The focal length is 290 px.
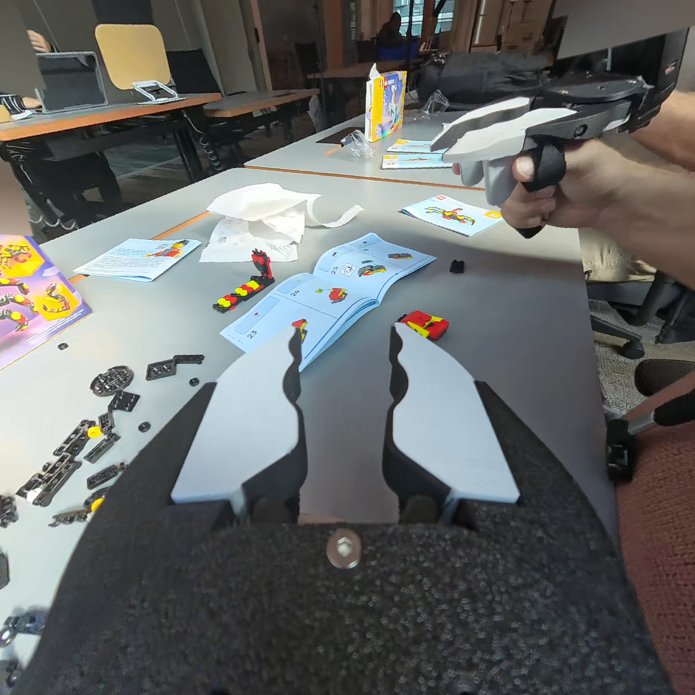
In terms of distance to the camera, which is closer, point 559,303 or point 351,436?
point 351,436

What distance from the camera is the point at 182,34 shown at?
3.562m

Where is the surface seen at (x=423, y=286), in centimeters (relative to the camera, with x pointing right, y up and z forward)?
(8.9, 7.1, 34.0)

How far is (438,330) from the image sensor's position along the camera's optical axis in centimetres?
26.0

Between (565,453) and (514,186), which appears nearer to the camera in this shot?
(565,453)

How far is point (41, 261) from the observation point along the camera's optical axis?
27.7 cm

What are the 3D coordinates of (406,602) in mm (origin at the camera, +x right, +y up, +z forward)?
(9, -38, 43)

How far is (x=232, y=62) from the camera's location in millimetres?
4293

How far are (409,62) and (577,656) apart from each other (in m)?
5.930

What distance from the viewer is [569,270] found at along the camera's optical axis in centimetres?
34.9

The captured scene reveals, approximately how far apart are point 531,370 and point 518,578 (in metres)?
0.238

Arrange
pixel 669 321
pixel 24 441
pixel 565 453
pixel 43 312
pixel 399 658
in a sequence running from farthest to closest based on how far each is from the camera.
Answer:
1. pixel 669 321
2. pixel 43 312
3. pixel 24 441
4. pixel 565 453
5. pixel 399 658

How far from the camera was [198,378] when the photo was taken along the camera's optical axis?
0.255 metres

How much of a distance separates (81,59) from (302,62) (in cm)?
323.0

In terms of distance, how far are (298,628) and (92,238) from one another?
2.066 ft

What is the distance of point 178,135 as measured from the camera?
2.079 meters

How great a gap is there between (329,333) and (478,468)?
208 millimetres

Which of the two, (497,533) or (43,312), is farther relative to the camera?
(43,312)

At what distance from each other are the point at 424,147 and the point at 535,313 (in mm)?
710

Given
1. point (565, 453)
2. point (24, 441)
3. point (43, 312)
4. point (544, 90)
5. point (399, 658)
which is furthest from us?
point (43, 312)

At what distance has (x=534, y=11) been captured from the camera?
4085 millimetres

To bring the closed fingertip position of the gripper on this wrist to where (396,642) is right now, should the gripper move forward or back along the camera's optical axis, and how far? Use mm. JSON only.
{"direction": "back", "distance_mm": 104}

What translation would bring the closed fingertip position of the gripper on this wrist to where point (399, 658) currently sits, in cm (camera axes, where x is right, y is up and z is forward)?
(0.7, -5.1, -10.5)

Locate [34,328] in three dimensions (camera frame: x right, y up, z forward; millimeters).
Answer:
(-305, 19, 284)

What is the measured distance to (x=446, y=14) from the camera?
449.0 cm

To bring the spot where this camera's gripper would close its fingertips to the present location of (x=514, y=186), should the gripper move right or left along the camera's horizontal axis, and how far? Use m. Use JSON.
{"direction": "right", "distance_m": 0.145}

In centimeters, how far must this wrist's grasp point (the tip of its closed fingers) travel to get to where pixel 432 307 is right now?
19.3
